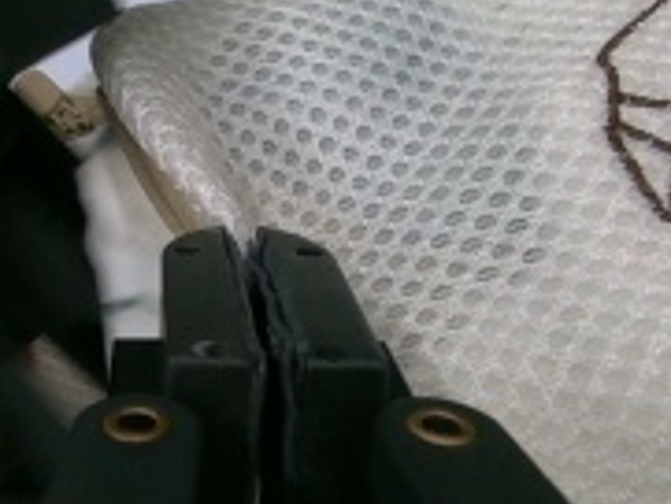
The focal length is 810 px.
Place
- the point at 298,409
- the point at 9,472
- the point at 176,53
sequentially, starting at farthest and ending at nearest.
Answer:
the point at 176,53, the point at 9,472, the point at 298,409

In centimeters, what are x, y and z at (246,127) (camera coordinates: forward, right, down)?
(17.2, -1.9, -2.7)

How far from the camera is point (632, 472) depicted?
16.6 cm

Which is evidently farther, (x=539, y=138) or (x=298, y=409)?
(x=539, y=138)

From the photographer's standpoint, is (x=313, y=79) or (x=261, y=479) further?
(x=313, y=79)

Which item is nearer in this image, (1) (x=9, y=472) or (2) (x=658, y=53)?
(1) (x=9, y=472)

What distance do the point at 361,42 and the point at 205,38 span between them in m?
0.04

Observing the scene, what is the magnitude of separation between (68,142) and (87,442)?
99 mm

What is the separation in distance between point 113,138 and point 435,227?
7.2 centimetres

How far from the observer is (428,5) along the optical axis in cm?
20.2

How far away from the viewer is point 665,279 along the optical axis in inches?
7.34

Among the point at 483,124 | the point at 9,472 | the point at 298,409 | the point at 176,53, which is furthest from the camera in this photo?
the point at 483,124

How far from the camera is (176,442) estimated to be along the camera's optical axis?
0.07m

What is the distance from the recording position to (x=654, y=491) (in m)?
0.16

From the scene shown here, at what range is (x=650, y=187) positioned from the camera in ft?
0.66

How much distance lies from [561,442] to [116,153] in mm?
103

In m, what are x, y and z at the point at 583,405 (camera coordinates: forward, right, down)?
(0.172, 0.047, 0.030)

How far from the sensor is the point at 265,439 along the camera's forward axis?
3.30 inches

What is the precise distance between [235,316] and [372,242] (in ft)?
0.32

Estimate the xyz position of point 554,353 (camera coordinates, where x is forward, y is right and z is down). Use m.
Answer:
(0.176, 0.042, 0.020)

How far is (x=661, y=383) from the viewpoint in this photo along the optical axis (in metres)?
0.17

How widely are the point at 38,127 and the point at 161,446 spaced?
0.10 m

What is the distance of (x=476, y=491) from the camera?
6.5cm
